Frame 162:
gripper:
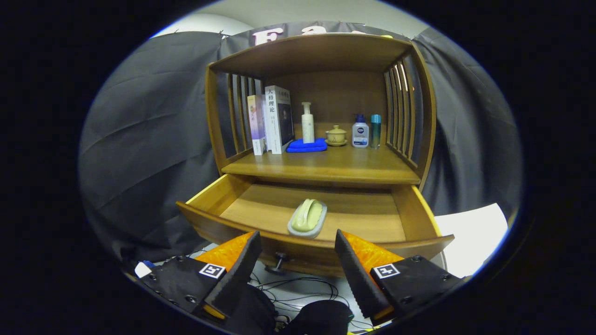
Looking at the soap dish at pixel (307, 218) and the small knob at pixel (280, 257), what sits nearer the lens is the small knob.
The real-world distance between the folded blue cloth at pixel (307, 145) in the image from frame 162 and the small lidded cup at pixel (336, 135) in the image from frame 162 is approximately 12.0 cm.
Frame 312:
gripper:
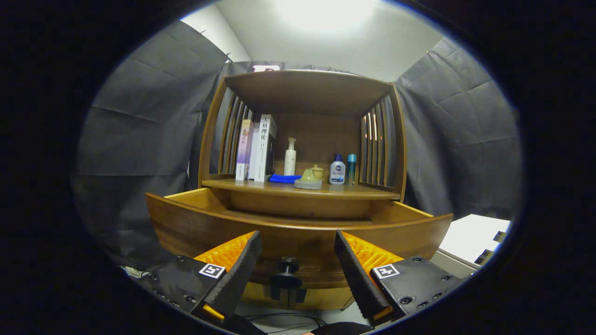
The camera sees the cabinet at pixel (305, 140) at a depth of 69.4 cm.
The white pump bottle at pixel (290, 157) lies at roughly 58.8 cm from the camera.
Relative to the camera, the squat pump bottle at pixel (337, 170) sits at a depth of 60.1 cm.
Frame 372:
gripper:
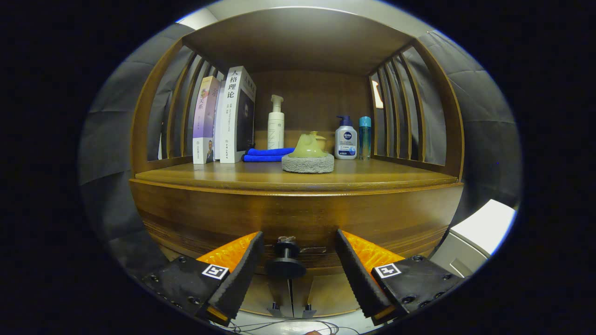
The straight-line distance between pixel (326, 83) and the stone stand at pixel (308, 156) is 42.1 cm.
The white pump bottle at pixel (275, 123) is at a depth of 36.5 cm.
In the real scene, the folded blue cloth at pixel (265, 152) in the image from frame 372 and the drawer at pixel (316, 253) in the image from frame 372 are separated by 25.3 cm, point to point.
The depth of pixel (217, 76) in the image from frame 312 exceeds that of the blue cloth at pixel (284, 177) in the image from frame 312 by 43.1 cm.
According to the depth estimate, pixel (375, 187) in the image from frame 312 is 49.9 cm from the camera.
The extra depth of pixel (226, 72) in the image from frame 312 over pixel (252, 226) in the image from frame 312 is 85.7 cm.
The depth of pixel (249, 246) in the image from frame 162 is 10.8 cm.
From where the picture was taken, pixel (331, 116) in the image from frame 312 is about 69.4 cm away.
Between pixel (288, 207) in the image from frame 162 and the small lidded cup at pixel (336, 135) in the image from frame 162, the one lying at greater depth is the small lidded cup at pixel (336, 135) in the image from frame 162.
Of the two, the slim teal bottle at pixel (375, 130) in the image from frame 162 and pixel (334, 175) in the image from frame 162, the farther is the slim teal bottle at pixel (375, 130) in the image from frame 162.
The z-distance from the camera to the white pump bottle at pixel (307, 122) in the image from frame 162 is 52.7 cm.
